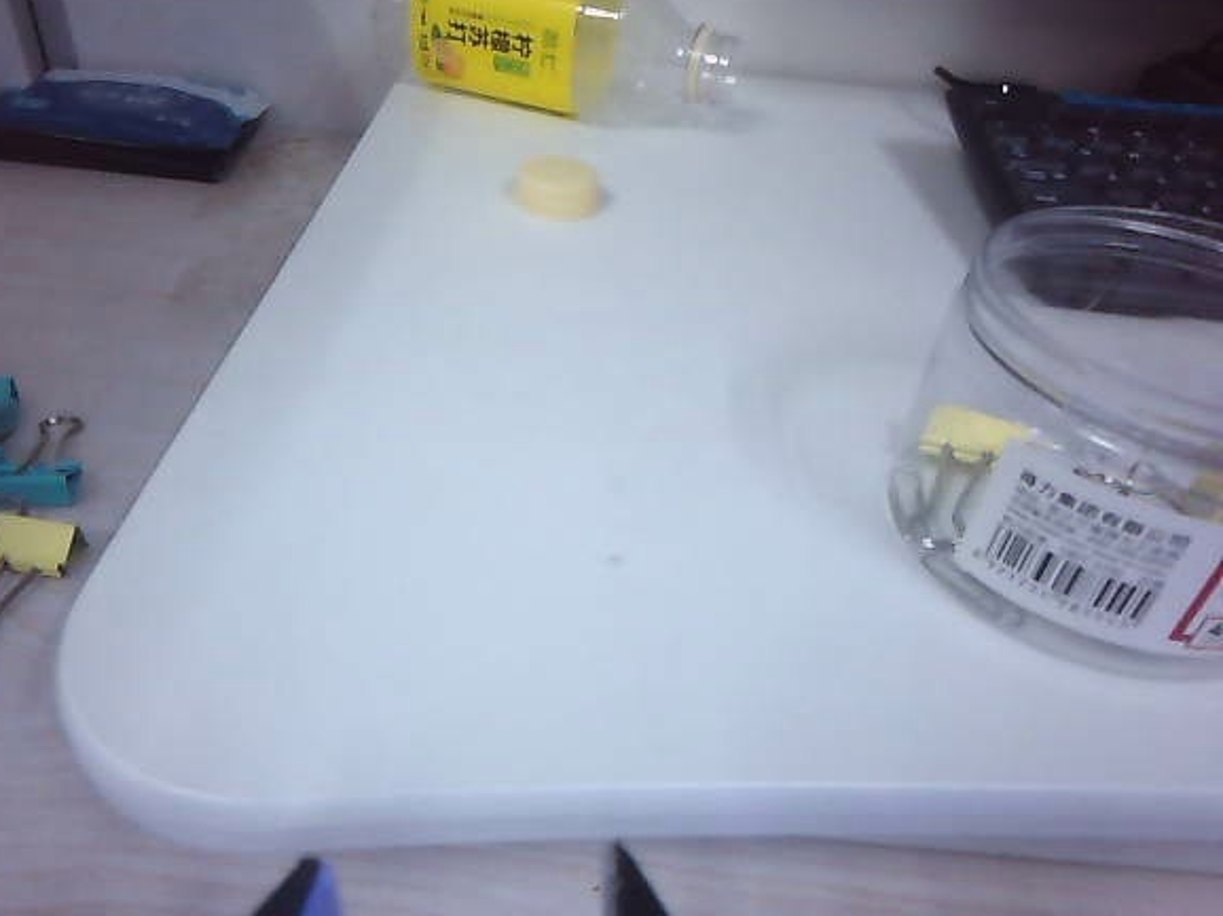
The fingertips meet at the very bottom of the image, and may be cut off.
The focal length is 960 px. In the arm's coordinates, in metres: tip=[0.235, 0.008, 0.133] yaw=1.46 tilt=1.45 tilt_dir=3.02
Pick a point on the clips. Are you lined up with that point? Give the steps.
Clips: at (970, 434)
Where the gripper would land if lowered straight down: below the image
Offset right in the image: about 0.098 m
Offset up in the image: about 0.125 m
Image right, in the arm's axes = (cos(yaw), sin(yaw)) = (cos(1.46), sin(1.46)) = (0.111, 0.994)
Image up, in the arm's axes = (-sin(yaw), cos(yaw)) = (-0.994, 0.111)
Move = offset right * image right + offset up * image up = 0.098 * (0.111, 0.994) + 0.125 * (-0.994, 0.111) = (-0.113, 0.111) m
Goal = tip + move = (0.235, 0.008) + (-0.113, 0.111) = (0.122, 0.119) m
Length of the move = sqrt((-0.113)^2 + 0.111^2) = 0.158 m
Lined up (within 0.02 m)? 0.158 >= 0.02, so no
